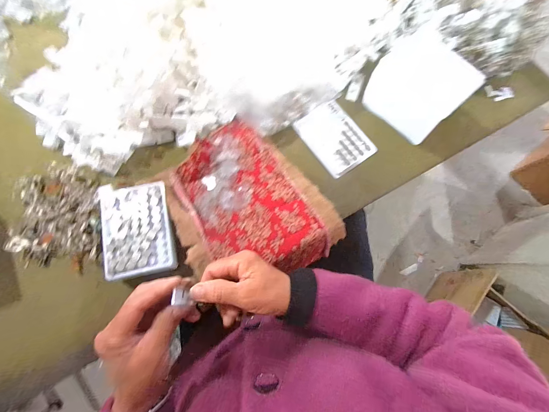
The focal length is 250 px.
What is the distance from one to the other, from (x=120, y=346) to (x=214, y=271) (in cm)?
11.4

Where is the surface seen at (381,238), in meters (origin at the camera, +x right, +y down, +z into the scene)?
(0.493, 0.150, 1.171)

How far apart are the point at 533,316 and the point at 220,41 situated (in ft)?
4.316

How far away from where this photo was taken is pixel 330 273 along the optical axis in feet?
1.049

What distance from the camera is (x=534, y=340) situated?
0.883 m

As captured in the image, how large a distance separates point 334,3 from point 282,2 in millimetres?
112

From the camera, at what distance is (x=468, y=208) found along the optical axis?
1233 millimetres

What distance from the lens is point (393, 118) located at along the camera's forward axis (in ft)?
1.525

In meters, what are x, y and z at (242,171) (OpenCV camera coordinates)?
(-0.056, -0.060, 0.437)

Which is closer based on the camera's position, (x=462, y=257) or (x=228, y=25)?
(x=228, y=25)

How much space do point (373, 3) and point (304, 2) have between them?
14.8 centimetres

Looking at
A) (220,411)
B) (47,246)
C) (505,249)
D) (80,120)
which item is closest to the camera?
(220,411)

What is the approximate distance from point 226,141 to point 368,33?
36.4 cm

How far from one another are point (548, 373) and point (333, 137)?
1075 mm

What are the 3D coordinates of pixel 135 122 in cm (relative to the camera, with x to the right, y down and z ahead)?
(-23.5, -14.1, 43.0)

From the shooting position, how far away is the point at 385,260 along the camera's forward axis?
115.3 cm

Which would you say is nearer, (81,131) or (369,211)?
(81,131)

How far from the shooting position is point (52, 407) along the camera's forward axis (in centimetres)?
100.3

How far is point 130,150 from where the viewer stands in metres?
0.438

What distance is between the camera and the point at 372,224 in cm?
118.5

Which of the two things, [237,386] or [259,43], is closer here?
[237,386]

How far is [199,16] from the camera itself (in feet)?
1.379

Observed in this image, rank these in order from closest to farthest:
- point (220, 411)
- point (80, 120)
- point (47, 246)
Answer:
point (220, 411) → point (47, 246) → point (80, 120)
